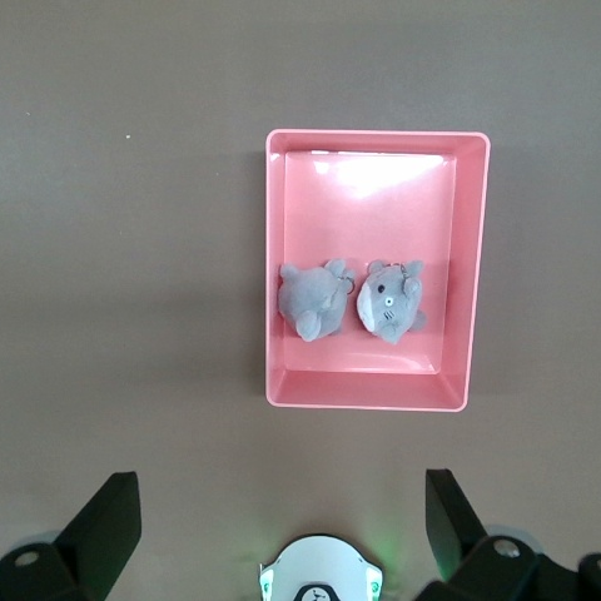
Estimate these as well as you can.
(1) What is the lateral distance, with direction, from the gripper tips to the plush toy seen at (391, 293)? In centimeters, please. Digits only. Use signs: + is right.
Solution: 10.6
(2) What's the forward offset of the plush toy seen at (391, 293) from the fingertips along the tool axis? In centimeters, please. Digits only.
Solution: 41.8
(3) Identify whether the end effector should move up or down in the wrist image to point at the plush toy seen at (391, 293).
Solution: up
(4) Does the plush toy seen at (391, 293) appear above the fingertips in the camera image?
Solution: yes
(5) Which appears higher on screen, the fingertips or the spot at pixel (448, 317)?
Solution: the spot at pixel (448, 317)
